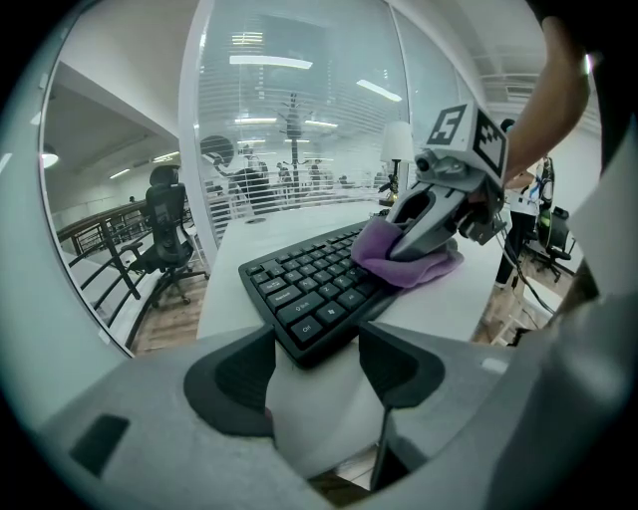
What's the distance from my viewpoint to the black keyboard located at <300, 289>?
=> around 0.143 m
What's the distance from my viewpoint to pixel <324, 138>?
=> around 0.545 m
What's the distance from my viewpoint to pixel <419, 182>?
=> around 0.171 m
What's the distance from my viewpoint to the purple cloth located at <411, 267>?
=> around 0.139 m
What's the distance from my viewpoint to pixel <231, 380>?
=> around 0.046 m
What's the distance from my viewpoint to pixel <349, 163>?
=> around 0.633 m
